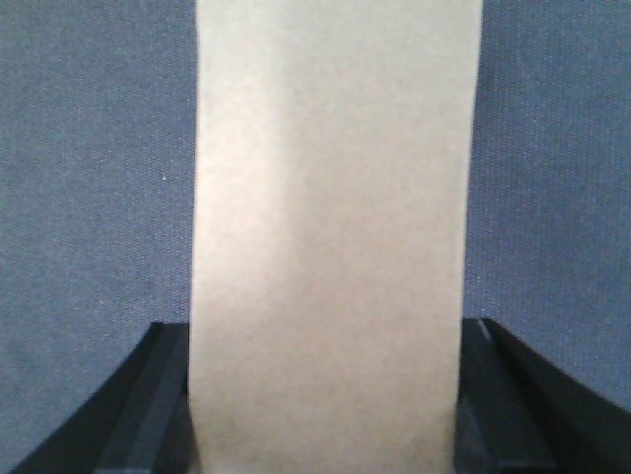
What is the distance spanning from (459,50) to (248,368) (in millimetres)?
64

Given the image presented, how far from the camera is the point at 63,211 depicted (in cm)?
25.9

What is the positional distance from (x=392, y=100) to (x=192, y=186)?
168mm

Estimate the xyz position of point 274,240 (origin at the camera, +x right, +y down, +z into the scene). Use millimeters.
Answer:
(-7, 3, 81)

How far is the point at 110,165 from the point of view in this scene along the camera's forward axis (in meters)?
0.254

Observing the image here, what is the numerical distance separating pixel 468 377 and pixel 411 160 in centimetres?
3.8

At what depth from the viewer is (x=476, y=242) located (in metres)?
0.235

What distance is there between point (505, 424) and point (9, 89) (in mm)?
282

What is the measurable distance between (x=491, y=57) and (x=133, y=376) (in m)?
0.211

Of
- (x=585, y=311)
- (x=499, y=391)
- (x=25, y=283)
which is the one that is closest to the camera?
(x=499, y=391)

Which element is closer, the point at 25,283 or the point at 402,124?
the point at 402,124

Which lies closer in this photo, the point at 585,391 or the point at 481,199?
the point at 585,391

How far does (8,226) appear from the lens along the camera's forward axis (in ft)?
0.862

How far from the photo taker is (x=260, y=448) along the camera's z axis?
8.2 centimetres

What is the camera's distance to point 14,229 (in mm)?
263

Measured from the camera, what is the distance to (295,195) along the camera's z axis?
0.081 meters

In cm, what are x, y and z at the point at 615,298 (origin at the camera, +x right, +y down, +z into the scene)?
(14.0, 3.6, 22.9)

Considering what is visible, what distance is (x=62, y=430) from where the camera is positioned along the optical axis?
0.109 metres

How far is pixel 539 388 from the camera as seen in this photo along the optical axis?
0.248 feet

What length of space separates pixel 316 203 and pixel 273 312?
0.064 feet

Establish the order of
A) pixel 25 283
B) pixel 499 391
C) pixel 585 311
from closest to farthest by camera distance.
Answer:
1. pixel 499 391
2. pixel 585 311
3. pixel 25 283

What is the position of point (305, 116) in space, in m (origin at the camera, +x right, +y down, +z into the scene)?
(-0.002, -0.017, 0.080)

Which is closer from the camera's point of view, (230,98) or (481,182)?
(230,98)
